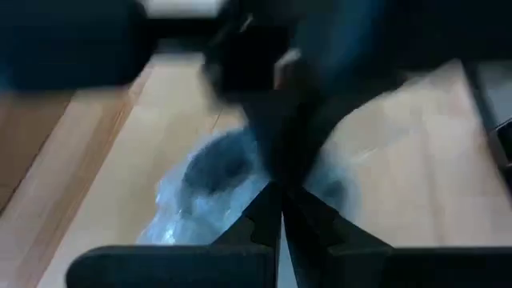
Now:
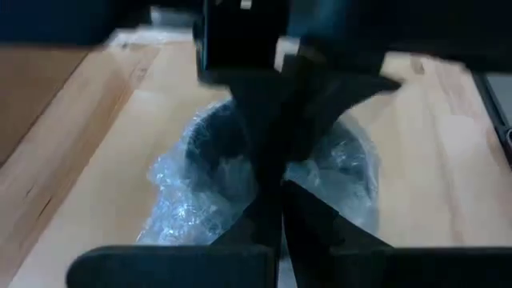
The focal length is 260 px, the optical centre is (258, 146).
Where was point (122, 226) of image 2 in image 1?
[129, 237]
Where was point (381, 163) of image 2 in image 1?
[368, 168]
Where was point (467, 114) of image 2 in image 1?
[454, 114]
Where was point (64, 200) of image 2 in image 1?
[75, 216]
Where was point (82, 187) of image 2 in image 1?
[91, 203]
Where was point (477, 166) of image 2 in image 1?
[462, 166]
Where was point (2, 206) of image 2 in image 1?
[21, 224]
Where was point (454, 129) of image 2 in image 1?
[440, 130]
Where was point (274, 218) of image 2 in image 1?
on the gripper
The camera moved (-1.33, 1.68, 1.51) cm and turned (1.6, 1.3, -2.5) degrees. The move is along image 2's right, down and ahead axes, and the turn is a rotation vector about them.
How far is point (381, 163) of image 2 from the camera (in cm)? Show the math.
Match in image 1: (368, 168)
Lens distortion: small
With the camera's turn undone = (368, 168) rotated by (-1.6, -1.3, 2.5) degrees = (360, 180)
Shift in x = 360 − 381 = -21 px
Pixels from centre = 360 − 258 = 102 px
Depth = (focal length × move right − pixels from centre × move ahead) ÷ shift = (260 × (-1.33) − 102 × 1.51) ÷ (-21) = (-345.8 − 154.02) ÷ (-21) = -499.82 ÷ (-21) = 23.8 cm
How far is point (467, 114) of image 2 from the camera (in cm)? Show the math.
Match in image 1: (454, 114)
Lens distortion: small
With the camera's turn undone = (454, 114) rotated by (-1.6, -1.3, 2.5) degrees = (445, 130)
Shift in x = 445 − 467 = -22 px
Pixels from centre = 445 − 258 = 187 px
Depth = (focal length × move right − pixels from centre × move ahead) ÷ shift = (260 × (-1.33) − 187 × 1.51) ÷ (-22) = (-345.8 − 282.37) ÷ (-22) = -628.17 ÷ (-22) = 28.6 cm
